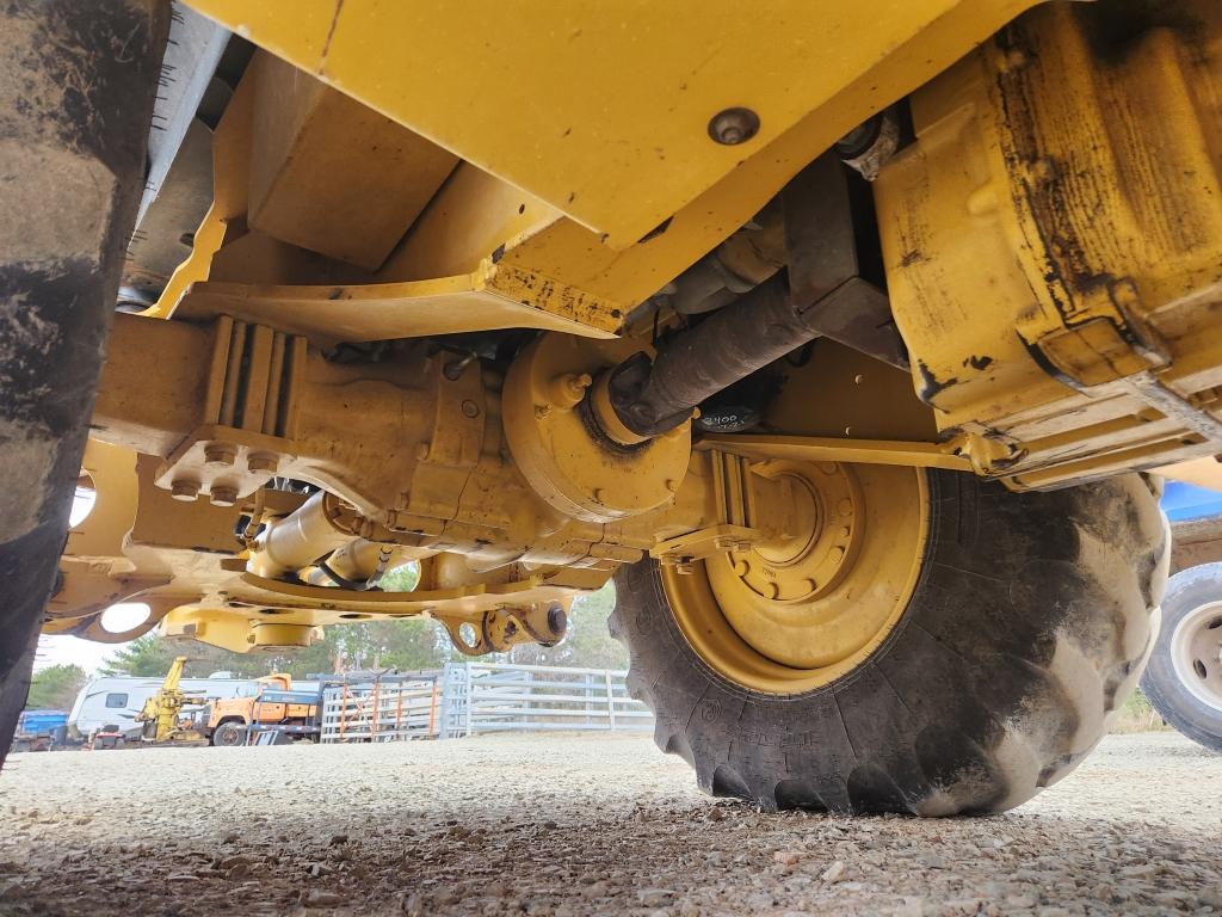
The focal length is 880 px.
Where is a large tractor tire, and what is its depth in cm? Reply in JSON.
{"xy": [905, 645], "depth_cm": 188.0}
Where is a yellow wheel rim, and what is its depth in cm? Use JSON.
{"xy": [809, 579], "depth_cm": 216.4}
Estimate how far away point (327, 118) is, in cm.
133.9
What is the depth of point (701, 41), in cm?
87.2
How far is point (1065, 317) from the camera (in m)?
0.986
